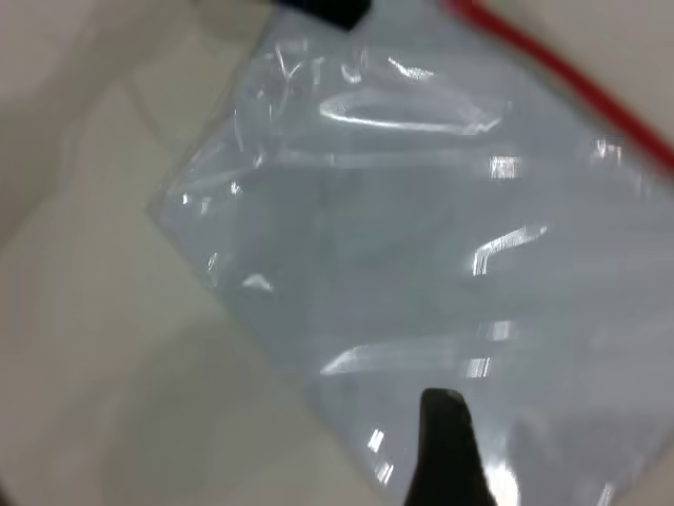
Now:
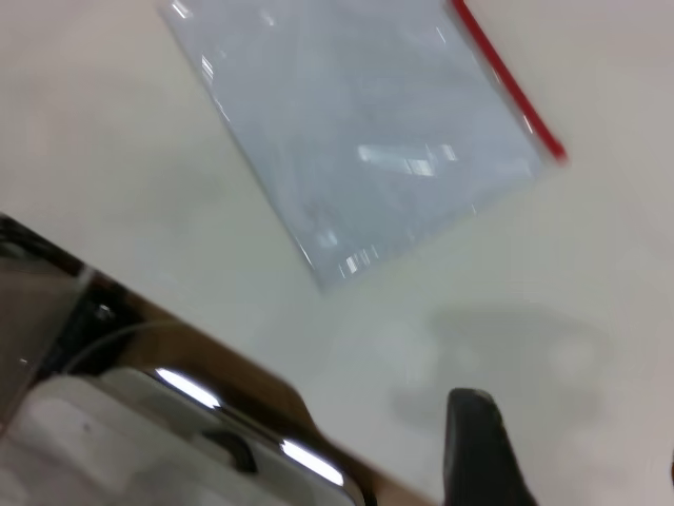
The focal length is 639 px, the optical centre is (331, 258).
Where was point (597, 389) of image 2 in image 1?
out of view
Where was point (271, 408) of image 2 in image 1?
out of view
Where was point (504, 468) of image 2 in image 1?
on the gripper
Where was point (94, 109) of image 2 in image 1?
[104, 315]
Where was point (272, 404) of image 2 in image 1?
out of view
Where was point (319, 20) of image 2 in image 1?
[438, 258]
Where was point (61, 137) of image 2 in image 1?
[54, 344]
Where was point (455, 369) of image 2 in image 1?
out of view
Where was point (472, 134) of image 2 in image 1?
out of view
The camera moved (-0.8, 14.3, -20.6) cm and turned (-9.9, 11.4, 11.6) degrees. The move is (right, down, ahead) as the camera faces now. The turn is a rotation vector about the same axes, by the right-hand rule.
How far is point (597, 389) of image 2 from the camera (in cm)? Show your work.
In image 1: out of view, so can't triangulate
Estimated depth ~ 51.7 cm
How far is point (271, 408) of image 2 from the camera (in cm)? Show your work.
In image 1: out of view, so can't triangulate
Estimated depth ~ 112.3 cm
